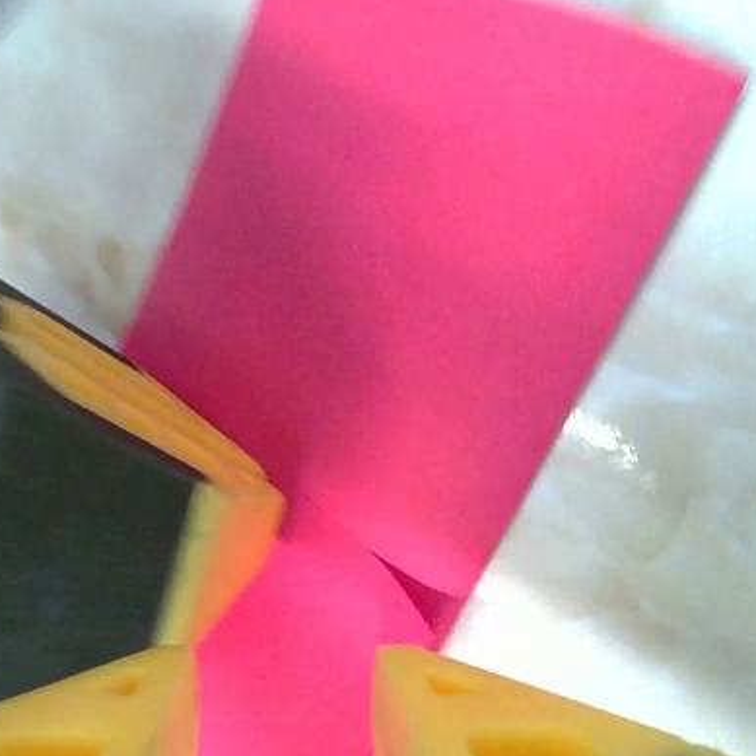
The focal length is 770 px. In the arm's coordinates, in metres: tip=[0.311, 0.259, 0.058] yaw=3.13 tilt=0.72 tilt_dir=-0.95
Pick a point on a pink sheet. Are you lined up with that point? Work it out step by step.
Pink sheet: at (447, 175)
Spot straight below the gripper: (417, 612)
Error right in the picture ≈ 0.009 m
Error up in the picture ≈ 0.080 m
Picture right, in the arm's axes = (cos(yaw), sin(yaw)) = (cos(3.13), sin(3.13)) = (-1.000, 0.012)
Picture up, in the arm's axes = (-sin(yaw), cos(yaw)) = (-0.012, -1.000)
Move = error right · picture right + error up · picture up = 0.009 · (-1.000, 0.012) + 0.080 · (-0.012, -1.000) = (-0.010, -0.080) m
Target = tip + move = (0.311, 0.259) + (-0.010, -0.080) = (0.301, 0.179) m
Length of the move = √((-0.010)² + (-0.080)²) = 0.081 m
Lined up (within 0.02 m)? 0.081 ≥ 0.02, so no
